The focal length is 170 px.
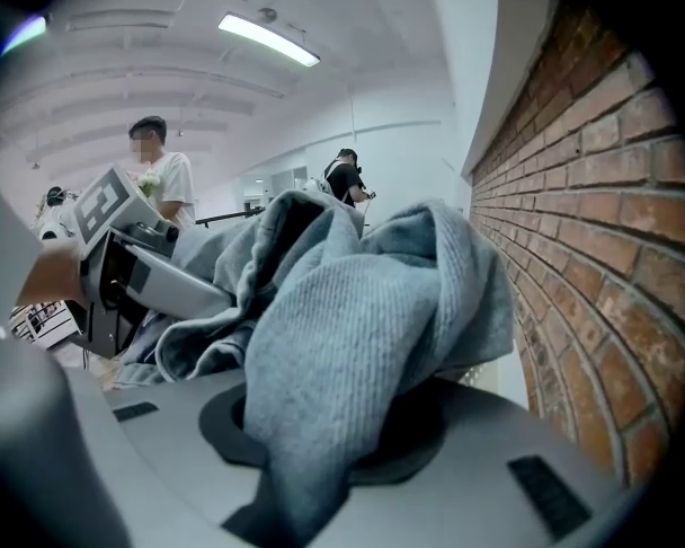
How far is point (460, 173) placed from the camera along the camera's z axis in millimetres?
1640

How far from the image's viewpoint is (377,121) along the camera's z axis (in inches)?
76.28

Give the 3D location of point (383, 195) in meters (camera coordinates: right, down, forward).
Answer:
(0.609, -1.139, 2.341)

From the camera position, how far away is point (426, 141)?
5.865ft

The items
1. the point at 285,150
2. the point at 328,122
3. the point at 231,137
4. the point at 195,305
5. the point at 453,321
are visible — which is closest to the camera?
the point at 453,321

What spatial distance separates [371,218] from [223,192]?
4.22 metres

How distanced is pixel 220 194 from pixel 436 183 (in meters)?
5.13

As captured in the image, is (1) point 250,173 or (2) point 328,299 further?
(1) point 250,173

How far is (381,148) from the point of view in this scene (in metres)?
2.10

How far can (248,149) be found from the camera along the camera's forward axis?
3.19 m

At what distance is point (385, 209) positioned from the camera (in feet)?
7.86

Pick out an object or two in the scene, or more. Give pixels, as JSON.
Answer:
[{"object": "brick wall", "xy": [606, 249]}]

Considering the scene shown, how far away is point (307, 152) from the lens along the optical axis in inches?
103.88

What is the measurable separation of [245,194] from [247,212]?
1.13m

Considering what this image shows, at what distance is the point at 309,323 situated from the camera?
6.0 cm

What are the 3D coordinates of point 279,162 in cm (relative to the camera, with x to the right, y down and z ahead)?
(-128.3, -236.3, 308.6)

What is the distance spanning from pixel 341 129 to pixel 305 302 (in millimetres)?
3126

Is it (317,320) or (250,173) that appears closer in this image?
(317,320)
